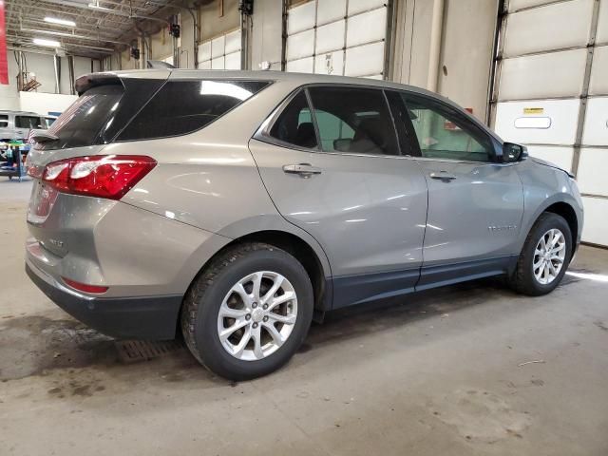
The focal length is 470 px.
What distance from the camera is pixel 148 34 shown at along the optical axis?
701 inches

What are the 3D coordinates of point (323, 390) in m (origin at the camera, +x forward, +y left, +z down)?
(2.21, -0.09, 0.76)

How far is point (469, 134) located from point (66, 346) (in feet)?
9.21

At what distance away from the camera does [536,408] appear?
210 centimetres

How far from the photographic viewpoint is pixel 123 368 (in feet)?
7.77

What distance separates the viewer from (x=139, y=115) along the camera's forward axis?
201 cm

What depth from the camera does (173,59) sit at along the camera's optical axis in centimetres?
1611

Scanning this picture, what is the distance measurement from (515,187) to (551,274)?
960 mm

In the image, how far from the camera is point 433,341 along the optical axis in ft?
9.23

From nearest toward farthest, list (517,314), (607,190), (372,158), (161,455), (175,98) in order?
(161,455) < (175,98) < (372,158) < (517,314) < (607,190)

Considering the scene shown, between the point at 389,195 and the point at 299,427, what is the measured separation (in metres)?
1.26

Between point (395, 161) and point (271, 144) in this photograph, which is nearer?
point (271, 144)

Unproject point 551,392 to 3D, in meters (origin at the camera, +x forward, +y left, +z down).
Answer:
(2.25, -1.18, 0.79)

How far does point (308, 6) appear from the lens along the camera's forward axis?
1013 centimetres

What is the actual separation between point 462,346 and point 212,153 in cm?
182

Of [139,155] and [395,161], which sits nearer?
[139,155]

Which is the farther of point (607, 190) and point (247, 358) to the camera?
point (607, 190)

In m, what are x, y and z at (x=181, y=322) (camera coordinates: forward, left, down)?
(2.13, 0.55, 0.43)

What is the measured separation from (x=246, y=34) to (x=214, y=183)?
11.2m

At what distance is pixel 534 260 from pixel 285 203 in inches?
92.0

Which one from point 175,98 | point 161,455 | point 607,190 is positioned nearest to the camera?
point 161,455

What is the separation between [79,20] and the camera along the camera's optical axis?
17188mm

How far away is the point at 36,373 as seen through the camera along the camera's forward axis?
2.30 meters
